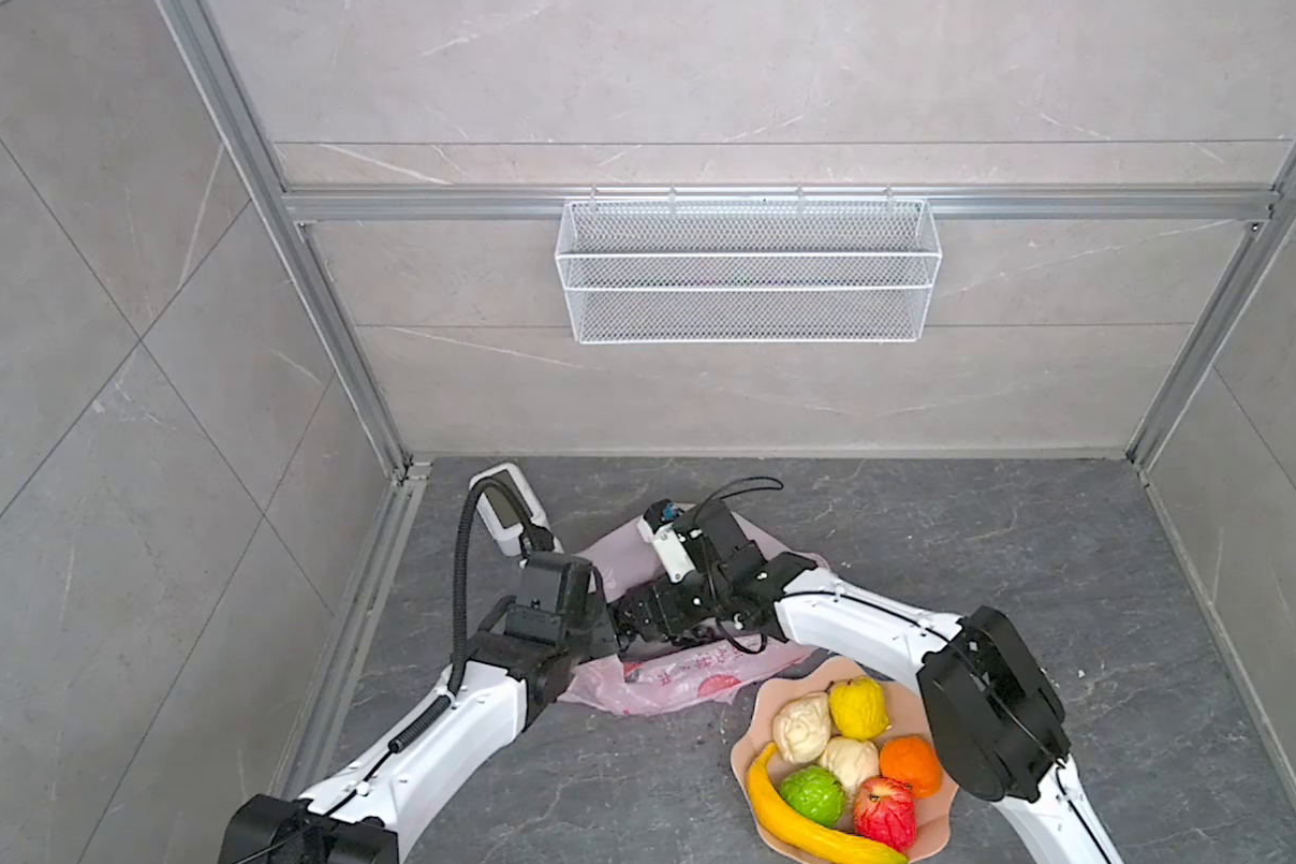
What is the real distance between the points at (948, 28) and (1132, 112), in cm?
23.9
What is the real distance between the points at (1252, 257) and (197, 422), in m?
1.244
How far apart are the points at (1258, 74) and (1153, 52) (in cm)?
12.8
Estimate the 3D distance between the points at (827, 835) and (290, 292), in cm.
92.2
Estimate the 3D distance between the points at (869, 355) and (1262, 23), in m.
0.544
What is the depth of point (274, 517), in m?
0.946
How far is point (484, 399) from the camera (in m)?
1.184
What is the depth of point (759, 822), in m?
0.807
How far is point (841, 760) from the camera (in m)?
0.849
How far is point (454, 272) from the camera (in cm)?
102.4
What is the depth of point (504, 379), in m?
1.156
